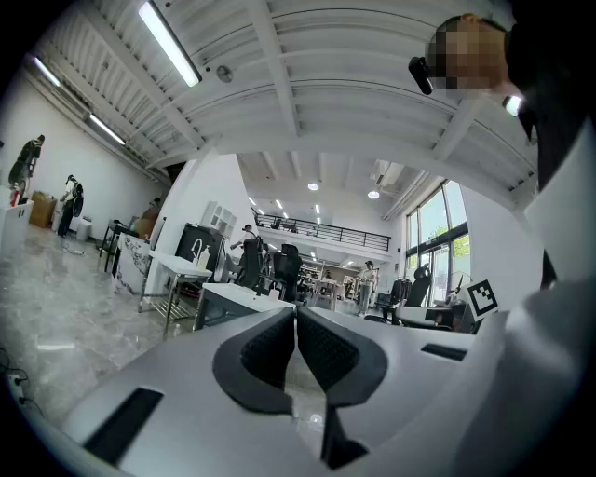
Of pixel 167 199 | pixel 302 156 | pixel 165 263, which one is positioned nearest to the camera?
pixel 165 263

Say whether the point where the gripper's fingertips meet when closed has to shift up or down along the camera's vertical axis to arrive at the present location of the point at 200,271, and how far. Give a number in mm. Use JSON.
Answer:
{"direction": "down", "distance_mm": 292}

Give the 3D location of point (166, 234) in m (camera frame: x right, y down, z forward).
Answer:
(-1.843, -0.066, 1.619)

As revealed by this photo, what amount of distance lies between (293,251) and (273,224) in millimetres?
5910

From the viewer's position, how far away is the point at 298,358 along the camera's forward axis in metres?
1.114

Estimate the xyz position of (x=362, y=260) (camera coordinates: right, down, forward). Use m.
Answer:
(3.424, 1.074, 6.541)

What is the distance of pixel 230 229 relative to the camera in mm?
3852

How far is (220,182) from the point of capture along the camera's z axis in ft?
10.774

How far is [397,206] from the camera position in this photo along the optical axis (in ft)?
17.762

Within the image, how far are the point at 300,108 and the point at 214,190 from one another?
2781 millimetres

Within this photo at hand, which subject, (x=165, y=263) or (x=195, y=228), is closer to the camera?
(x=165, y=263)

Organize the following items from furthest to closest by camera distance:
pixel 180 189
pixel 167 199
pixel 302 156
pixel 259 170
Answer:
pixel 259 170, pixel 302 156, pixel 167 199, pixel 180 189

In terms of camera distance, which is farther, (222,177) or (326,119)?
(222,177)

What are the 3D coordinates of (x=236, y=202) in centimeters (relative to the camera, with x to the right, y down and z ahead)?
(-178.5, -112.2, 409.3)

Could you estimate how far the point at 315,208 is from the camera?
24.152 ft

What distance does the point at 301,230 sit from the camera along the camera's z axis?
7.338 m

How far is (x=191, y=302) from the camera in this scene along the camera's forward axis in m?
1.499

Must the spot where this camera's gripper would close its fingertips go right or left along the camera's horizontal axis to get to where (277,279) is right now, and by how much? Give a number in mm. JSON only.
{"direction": "left", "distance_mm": 173}

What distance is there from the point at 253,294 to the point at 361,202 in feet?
24.219

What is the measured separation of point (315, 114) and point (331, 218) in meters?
6.024

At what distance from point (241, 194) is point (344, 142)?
3.664 m

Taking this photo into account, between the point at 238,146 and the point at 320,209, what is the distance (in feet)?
19.343

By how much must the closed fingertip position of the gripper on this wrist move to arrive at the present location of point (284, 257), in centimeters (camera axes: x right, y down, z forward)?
(-14.3, 21.7, 189.1)

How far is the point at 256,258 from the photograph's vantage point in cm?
135.1

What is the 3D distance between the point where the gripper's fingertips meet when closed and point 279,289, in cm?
195.1

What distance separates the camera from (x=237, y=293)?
1.085 meters

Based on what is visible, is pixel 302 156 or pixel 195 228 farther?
pixel 302 156
